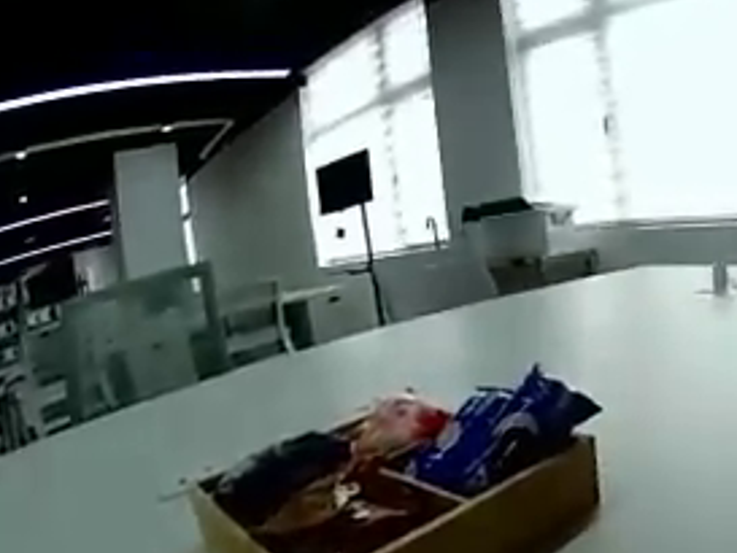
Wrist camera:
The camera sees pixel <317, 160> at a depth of 4.833 m.
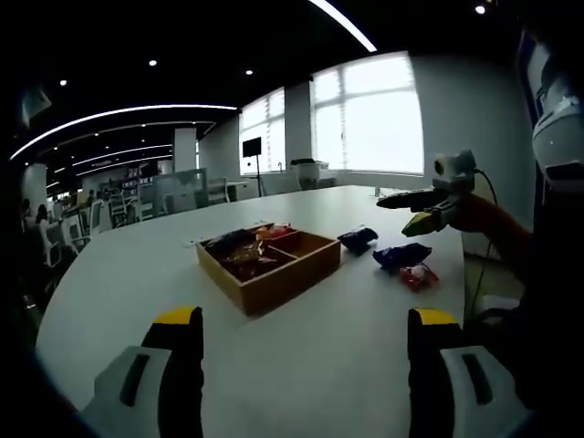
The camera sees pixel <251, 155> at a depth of 3.518 m.
